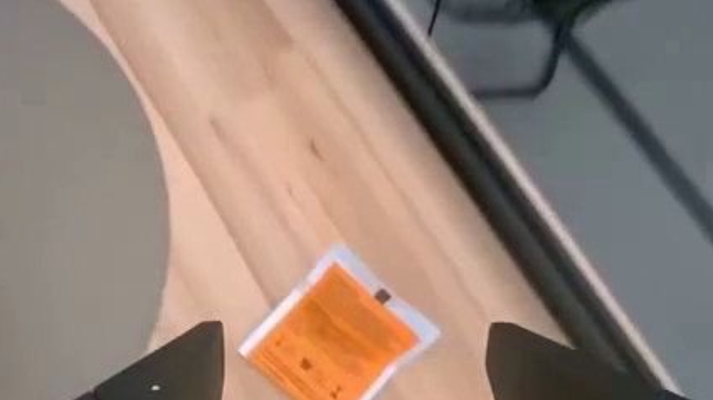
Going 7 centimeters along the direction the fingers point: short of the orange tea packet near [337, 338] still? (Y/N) Y
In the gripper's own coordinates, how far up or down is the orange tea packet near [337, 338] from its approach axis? down: 8.3 centimeters
